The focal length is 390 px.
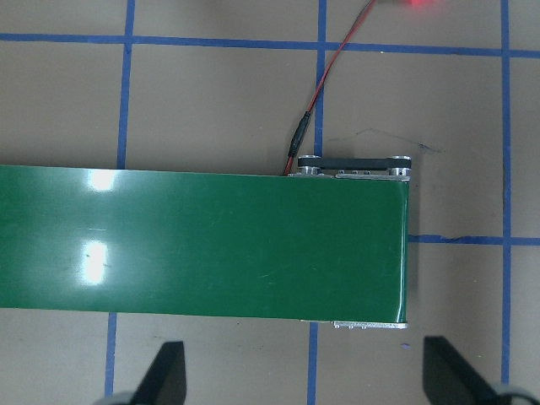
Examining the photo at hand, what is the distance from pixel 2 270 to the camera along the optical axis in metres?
0.408

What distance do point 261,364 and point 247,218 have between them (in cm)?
18.9

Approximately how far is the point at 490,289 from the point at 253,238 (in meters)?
0.306

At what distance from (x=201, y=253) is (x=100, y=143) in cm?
19.5

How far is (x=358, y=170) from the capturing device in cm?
43.5

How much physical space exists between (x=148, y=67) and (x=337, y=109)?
9.40 inches

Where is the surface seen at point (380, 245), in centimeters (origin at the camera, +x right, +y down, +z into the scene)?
(11.4, 4.6, 41.6)

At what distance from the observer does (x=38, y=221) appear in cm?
41.2

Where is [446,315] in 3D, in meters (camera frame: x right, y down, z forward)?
(0.213, 0.140, 0.479)

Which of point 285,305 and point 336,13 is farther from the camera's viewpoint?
point 336,13

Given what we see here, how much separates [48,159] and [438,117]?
483 millimetres

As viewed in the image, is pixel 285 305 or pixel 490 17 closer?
pixel 285 305

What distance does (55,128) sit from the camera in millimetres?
476

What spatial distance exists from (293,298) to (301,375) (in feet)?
0.413

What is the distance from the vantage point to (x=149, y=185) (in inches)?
16.36

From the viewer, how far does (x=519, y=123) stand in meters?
0.489

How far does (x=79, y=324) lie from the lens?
0.468 m

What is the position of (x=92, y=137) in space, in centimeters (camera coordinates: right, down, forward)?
(-22.1, -7.9, 47.7)

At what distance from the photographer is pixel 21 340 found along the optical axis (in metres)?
0.466

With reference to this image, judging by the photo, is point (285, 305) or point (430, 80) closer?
point (285, 305)

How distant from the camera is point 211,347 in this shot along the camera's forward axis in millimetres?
471
